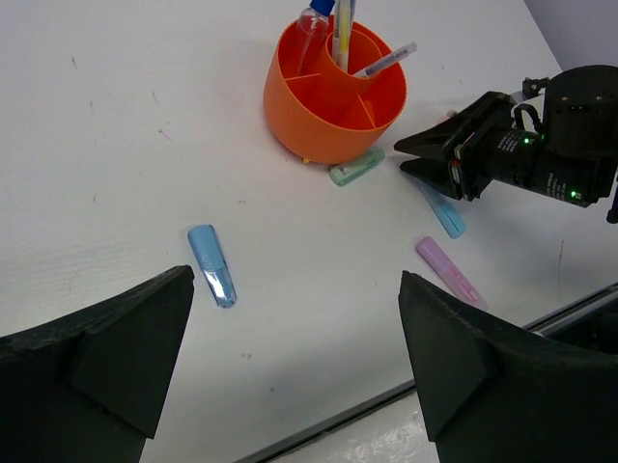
How far is the orange organiser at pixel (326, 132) laterally from where the fingertips are, in centimeters?
Answer: 2 cm right.
From the fingertips, how far forward (along the gripper axis) is the pink eraser, in centimeters?
Answer: 20 cm.
In gripper-forward terms, how far away is the orange organiser from the tips, in centimeters?
Answer: 24 cm.
Is the gripper currently to the right of the pink eraser, so that it must move left? (yes/no)
Answer: No.
